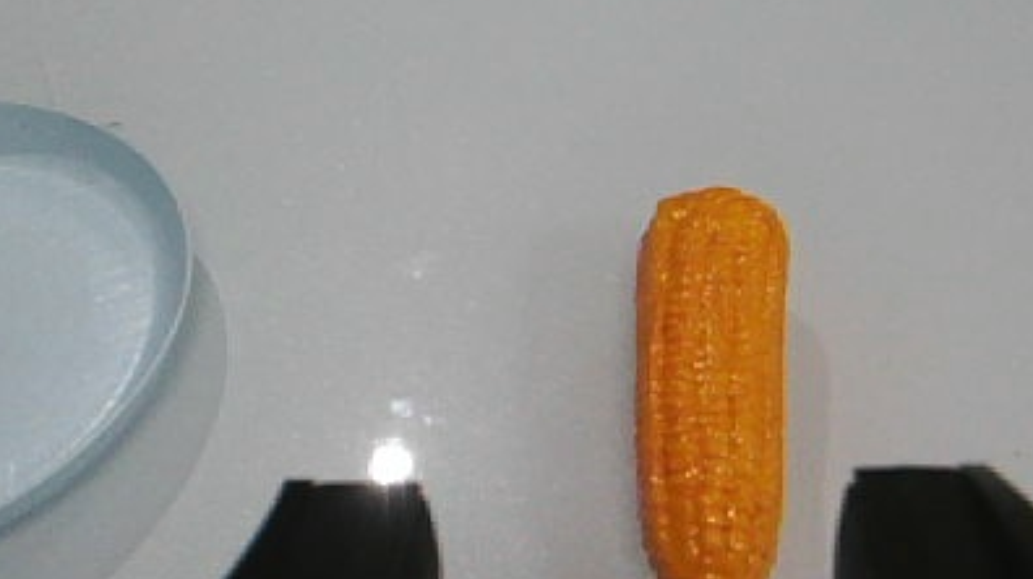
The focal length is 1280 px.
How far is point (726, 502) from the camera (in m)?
0.332
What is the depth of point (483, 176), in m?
0.457
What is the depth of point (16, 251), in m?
0.442
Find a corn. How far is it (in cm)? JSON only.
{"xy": [716, 249], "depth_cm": 37.6}
